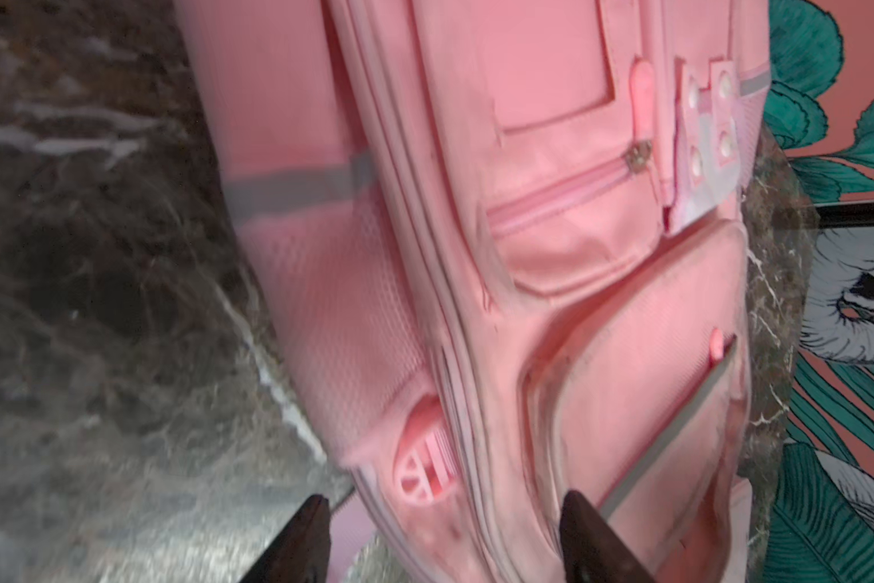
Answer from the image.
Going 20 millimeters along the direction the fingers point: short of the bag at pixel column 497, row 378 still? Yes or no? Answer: yes
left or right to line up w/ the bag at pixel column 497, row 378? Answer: right
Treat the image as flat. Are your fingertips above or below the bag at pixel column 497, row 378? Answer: below
